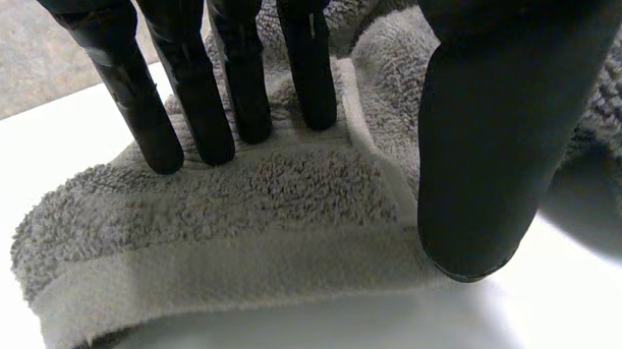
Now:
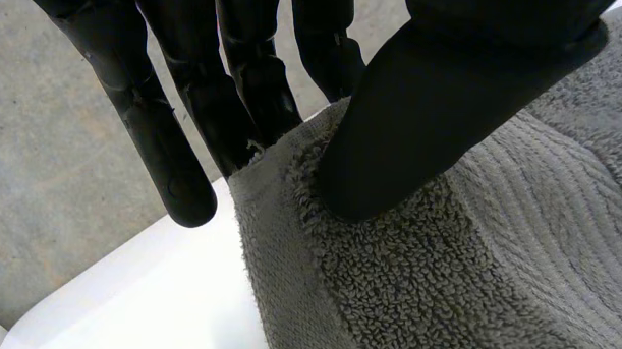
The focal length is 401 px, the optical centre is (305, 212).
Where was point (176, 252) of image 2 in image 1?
[49, 130]
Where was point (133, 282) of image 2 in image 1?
[3, 146]
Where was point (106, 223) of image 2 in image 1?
[3, 89]
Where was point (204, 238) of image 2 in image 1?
[77, 123]
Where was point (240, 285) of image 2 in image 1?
[70, 165]
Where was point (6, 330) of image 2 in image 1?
out of view
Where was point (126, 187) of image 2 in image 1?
[27, 59]
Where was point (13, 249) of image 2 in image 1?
out of view
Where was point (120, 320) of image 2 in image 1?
out of view
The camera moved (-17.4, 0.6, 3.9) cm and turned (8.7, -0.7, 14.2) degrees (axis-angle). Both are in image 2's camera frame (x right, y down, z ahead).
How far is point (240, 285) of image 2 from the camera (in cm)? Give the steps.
Match in image 1: (70, 165)
Lens distortion: small
With the camera's turn undone = (70, 165) rotated by (-8.7, 0.7, -14.2) degrees = (79, 284)
Disparity in x = 79 − 240 = -161 px
Pixels from centre = 79 − 305 = -226 px
Depth = (focal length × move right − pixels from centre × move ahead) / disparity = (401 × (-17.4) − (-226) × 3.9) / (-161) = (-6977.4 − (-881.4)) / (-161) = -6096 / (-161) = 37.9 cm
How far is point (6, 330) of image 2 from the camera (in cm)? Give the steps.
Match in image 1: out of view, so can't triangulate
Estimated depth ≈ 52.6 cm
